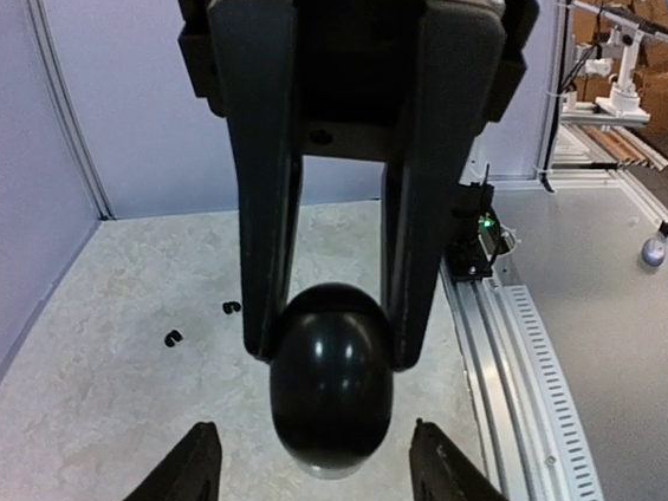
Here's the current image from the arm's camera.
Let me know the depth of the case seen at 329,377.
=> 2.7 inches.
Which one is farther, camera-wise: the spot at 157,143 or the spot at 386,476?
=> The spot at 157,143.
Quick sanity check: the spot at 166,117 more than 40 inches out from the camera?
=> No.
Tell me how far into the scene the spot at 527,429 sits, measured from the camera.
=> 15.7 inches.
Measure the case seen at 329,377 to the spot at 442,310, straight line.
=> 20.4 inches.
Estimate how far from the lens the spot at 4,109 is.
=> 21.0 inches.
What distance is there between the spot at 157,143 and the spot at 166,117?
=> 2.6 inches.
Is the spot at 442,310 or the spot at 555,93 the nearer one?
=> The spot at 442,310.
